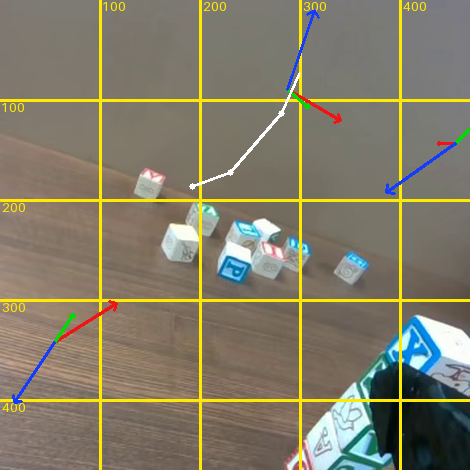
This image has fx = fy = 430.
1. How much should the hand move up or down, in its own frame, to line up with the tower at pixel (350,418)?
13.5 cm down
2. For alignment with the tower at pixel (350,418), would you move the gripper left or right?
right
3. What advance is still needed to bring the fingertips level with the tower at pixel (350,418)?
about 10.7 cm
